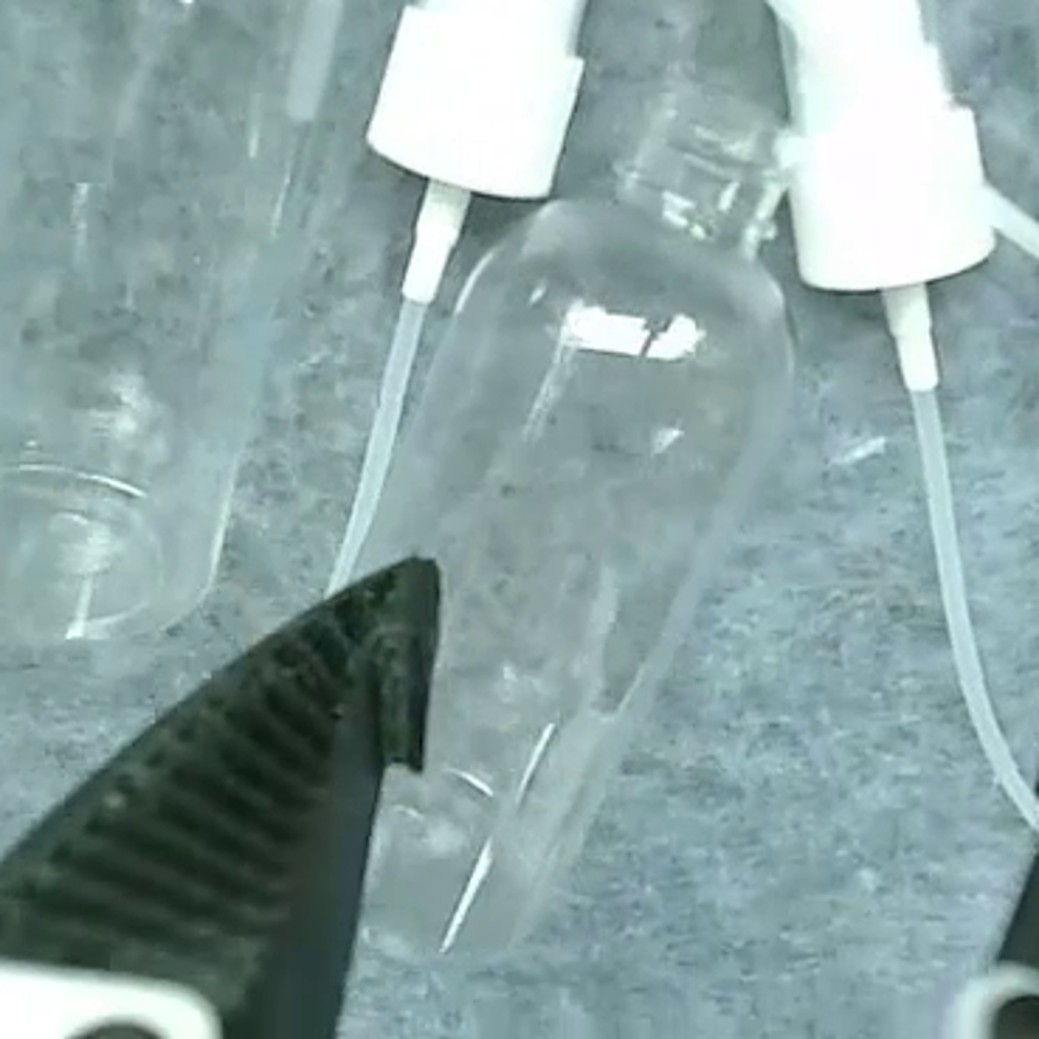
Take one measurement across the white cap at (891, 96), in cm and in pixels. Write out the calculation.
True size ≈ 1.8 cm
Endpoints: (791, 113), (947, 88)
Size in pixels = √((947 - 791)² + (113 - 88)²) = 158 px
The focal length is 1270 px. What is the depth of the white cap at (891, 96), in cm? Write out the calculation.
Depth = focal length × true size / size in pixels = 1270 × 1.8 / 158 = 14.5 cm
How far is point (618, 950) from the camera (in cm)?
20.4
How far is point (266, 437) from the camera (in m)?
0.178
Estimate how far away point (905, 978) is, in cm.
20.3
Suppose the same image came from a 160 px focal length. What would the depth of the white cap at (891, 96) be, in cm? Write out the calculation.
Depth = focal length × true size / size in pixels = 160 × 1.8 / 158 = 1.8 cm
